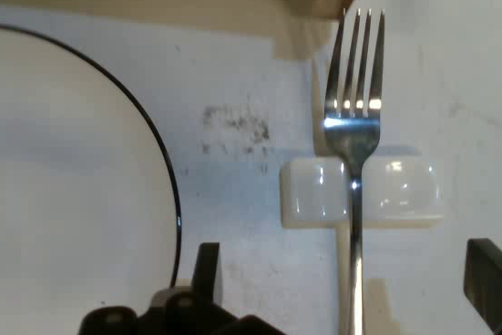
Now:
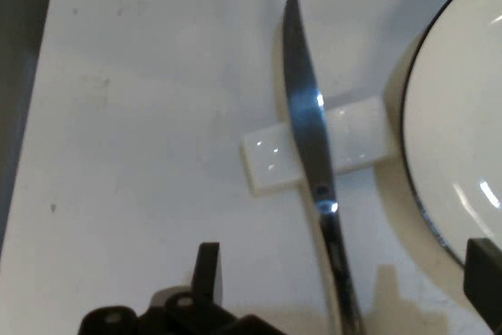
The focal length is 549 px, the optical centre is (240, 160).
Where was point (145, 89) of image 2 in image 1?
out of view
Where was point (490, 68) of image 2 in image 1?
out of view
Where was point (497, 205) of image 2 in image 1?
out of view
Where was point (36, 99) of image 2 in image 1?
out of view
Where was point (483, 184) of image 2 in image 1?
out of view
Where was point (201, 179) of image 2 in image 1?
out of view
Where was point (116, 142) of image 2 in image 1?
out of view
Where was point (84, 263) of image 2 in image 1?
out of view
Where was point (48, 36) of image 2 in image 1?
out of view
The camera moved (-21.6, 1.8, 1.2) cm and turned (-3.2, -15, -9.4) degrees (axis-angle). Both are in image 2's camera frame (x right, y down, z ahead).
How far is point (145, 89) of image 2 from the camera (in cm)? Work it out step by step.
Match in image 1: out of view, so can't triangulate
Depth by eye ≈ 31.2 cm
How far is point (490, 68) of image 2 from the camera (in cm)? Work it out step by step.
Match in image 1: out of view, so can't triangulate
Depth by eye ≈ 27.1 cm
